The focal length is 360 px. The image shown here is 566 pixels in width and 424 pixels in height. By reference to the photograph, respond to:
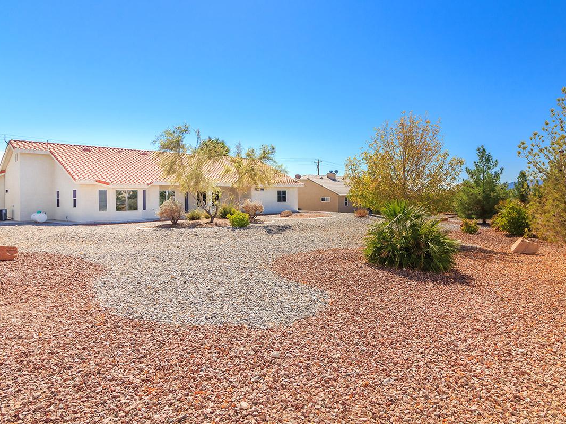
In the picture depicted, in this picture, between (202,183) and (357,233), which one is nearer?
(357,233)

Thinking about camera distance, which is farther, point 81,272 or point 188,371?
point 81,272

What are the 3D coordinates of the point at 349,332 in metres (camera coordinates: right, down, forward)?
(0.95, 1.72, 5.14)

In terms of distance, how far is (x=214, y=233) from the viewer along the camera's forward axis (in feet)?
52.7

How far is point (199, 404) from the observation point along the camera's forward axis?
337 cm

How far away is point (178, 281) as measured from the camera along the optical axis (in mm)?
7723

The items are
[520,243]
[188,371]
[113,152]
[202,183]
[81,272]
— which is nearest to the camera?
[188,371]

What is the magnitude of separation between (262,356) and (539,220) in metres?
7.99

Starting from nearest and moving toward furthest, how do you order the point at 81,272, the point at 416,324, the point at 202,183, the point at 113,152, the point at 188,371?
1. the point at 188,371
2. the point at 416,324
3. the point at 81,272
4. the point at 202,183
5. the point at 113,152

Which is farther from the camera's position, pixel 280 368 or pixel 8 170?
pixel 8 170

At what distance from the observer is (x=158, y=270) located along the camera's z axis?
8753 millimetres

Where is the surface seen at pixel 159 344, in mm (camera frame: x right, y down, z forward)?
(-1586, 1697, 4563)

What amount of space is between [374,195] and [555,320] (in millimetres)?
9686

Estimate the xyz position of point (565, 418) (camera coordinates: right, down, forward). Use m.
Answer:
(2.62, 1.92, 3.36)

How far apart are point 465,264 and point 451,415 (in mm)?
7854

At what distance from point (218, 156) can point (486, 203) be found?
17023 millimetres

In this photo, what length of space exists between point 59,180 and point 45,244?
14.0 m

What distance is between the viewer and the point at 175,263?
975cm

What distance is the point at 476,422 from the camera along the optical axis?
326 cm

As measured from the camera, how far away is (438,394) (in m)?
3.65

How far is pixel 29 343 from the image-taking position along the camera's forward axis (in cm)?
443

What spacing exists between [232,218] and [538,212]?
44.0 feet

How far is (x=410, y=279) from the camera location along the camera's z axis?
814 centimetres
